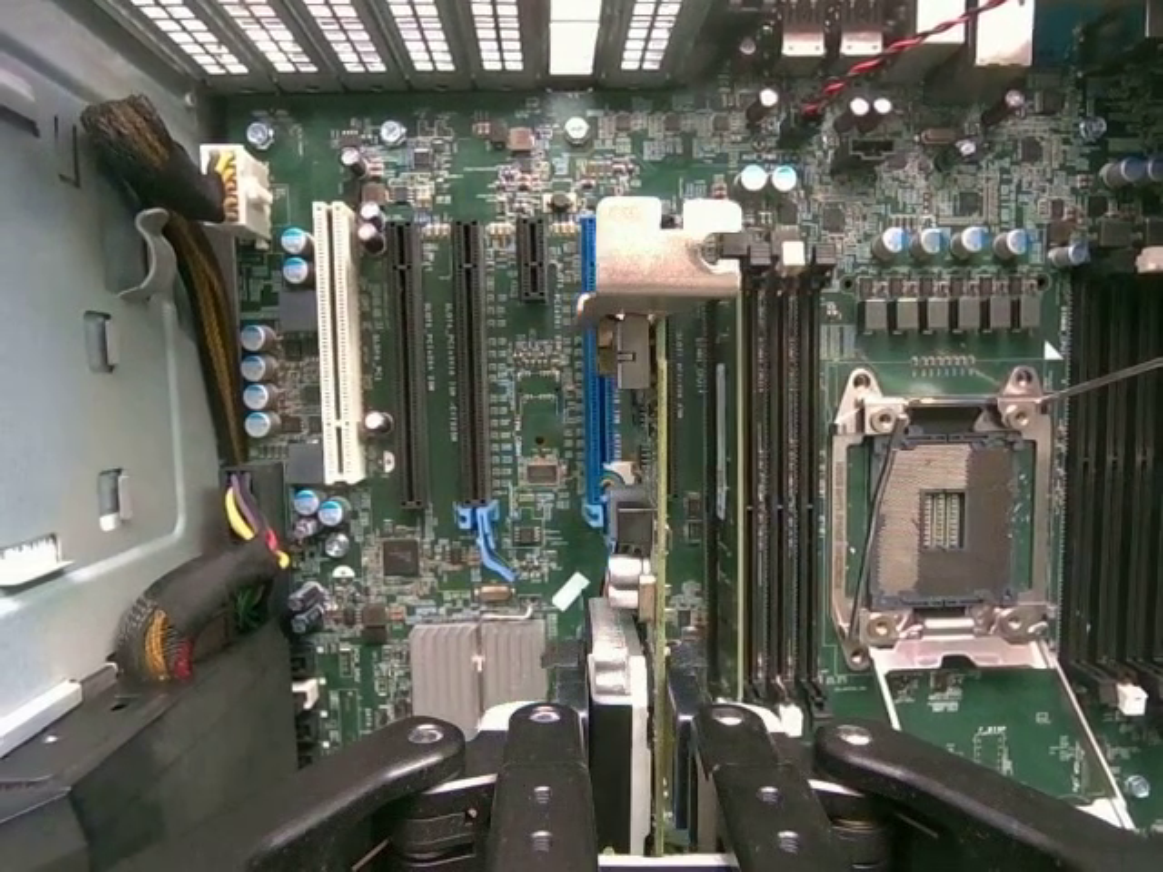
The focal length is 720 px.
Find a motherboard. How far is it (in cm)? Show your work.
Position in the image: (813, 455)
Edges: (250, 455), (1065, 448)
Apparent size = sqrt((1065 - 250)^2 + (455 - 448)^2) = 815 px
Real size ≈ 27.2 cm
Distance from the camera = focal length * real size / apparent size = 720 * 27.2 / 815 = 24.0 cm
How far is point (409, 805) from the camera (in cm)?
9.3
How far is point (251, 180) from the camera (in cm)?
20.8
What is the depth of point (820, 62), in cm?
21.9
